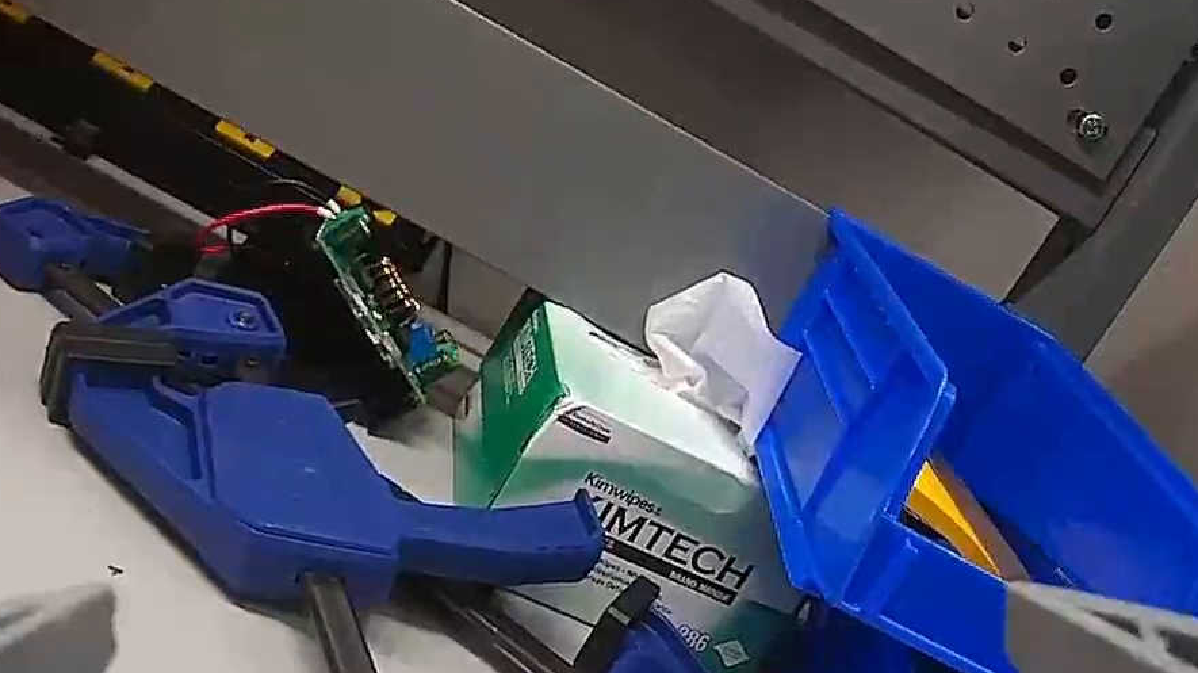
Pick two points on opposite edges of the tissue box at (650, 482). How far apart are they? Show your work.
Actual size ≈ 8.4 cm
Opposite edges: (571, 616), (696, 407)
Size in the image = √((696 − 571)² + (616 − 407)²) = 244 px
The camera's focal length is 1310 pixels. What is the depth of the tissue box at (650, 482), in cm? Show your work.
Depth = focal length × actual size ÷ size in the image = 1310 × 8.4 ÷ 244 = 45.1 cm
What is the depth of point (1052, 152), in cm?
52.4
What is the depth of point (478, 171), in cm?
49.7
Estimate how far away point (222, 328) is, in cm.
43.5
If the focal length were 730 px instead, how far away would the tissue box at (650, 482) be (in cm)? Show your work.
Depth = focal length × actual size ÷ size in the image = 730 × 8.4 ÷ 244 = 25.1 cm
